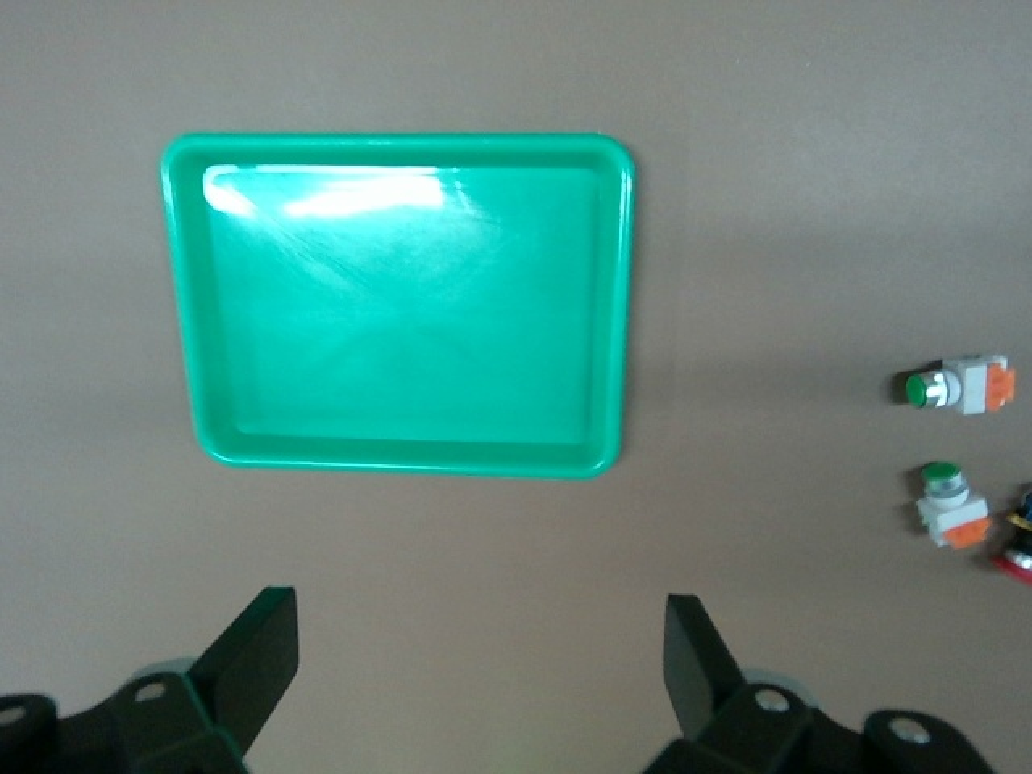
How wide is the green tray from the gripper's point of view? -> 336 mm
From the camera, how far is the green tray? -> 484 mm
